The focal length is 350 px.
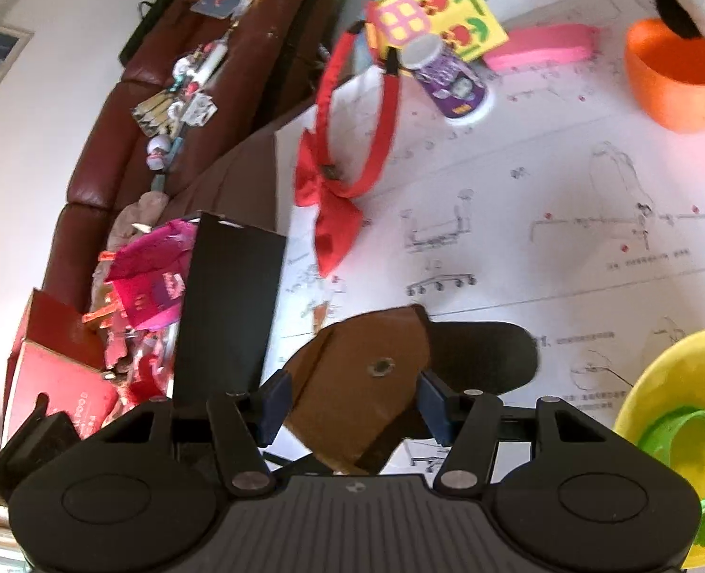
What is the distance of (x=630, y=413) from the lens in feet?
0.343

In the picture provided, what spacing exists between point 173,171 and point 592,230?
1.357 meters

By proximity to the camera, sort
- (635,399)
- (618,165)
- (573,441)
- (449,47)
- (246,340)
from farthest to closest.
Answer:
(246,340) > (449,47) > (618,165) > (635,399) > (573,441)

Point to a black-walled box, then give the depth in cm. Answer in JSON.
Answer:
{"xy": [228, 313], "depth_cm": 35.6}

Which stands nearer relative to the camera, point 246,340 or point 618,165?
point 618,165

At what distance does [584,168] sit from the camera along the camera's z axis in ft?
0.567

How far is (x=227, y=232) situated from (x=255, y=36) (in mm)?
1281

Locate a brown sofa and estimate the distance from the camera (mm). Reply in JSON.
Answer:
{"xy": [113, 143], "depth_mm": 1288}

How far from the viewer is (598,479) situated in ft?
0.154

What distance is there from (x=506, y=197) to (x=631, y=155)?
0.091m

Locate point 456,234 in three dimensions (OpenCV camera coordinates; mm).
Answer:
(70, -36, 232)

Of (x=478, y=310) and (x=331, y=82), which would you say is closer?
(x=478, y=310)

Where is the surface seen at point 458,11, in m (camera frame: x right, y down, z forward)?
(0.080, -0.210, 0.200)

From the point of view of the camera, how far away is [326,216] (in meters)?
0.288

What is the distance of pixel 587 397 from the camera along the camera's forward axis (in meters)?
0.149

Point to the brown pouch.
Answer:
(365,379)

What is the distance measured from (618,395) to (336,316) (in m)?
0.225

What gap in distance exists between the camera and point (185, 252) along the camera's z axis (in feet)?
1.225

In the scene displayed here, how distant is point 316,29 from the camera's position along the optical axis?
1.316 meters

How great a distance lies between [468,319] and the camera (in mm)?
213
